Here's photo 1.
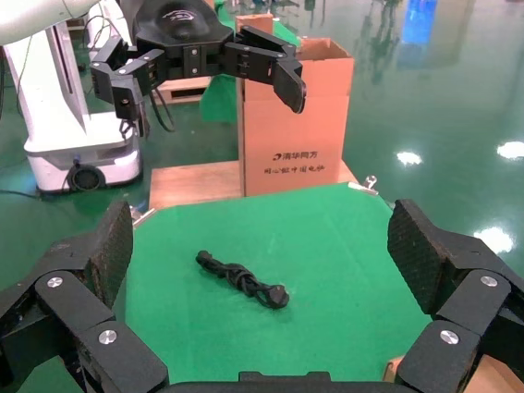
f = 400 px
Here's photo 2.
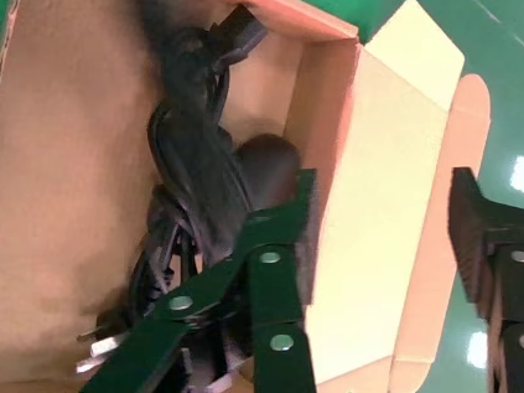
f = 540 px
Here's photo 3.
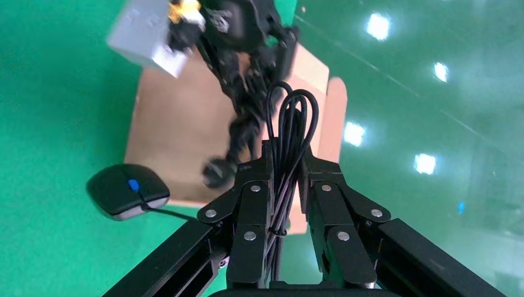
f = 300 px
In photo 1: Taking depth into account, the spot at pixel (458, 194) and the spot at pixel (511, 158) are 11.3 inches apart.
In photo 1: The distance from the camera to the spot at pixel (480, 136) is 50.9 inches.
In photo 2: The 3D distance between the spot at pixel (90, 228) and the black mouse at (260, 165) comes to 4.0 inches.
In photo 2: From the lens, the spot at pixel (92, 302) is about 12.5 inches away.
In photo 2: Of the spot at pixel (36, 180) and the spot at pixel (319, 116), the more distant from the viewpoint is the spot at pixel (319, 116).
